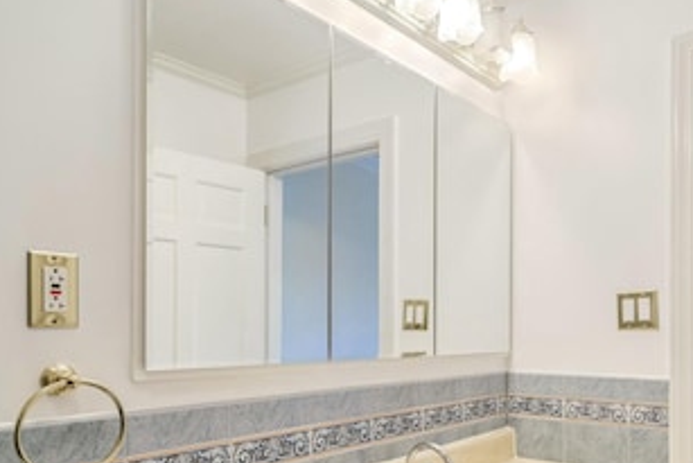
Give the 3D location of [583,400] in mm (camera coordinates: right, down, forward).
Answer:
(710, 504, 1615)

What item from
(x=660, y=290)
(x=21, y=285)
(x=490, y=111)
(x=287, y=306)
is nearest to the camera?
(x=21, y=285)

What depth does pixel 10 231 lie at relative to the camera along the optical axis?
92cm

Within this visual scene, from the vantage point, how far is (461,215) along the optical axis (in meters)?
1.75

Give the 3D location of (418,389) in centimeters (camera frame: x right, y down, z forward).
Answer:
(20, 43, 151)

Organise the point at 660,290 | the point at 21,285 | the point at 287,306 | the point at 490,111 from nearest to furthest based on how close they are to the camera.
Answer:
1. the point at 21,285
2. the point at 287,306
3. the point at 660,290
4. the point at 490,111

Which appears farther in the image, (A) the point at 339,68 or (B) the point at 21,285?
(A) the point at 339,68

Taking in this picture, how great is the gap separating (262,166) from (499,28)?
3.59 ft

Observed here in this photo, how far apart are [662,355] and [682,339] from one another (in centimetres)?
7

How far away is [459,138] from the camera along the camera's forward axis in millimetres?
1770

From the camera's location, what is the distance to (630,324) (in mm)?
1545

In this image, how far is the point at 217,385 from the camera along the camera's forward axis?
3.65ft

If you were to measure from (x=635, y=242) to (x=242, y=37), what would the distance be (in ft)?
3.71

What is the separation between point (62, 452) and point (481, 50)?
5.05ft

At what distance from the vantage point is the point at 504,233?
1.85 meters

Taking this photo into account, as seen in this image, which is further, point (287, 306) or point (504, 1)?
point (504, 1)

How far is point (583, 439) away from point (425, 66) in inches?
46.0

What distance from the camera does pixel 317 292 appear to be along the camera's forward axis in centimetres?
133

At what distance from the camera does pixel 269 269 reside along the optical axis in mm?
1263

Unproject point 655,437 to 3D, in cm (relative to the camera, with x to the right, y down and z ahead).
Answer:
(84, 56, 144)

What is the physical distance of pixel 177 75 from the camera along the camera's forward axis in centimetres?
116

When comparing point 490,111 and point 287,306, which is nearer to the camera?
point 287,306

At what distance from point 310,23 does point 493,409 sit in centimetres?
118
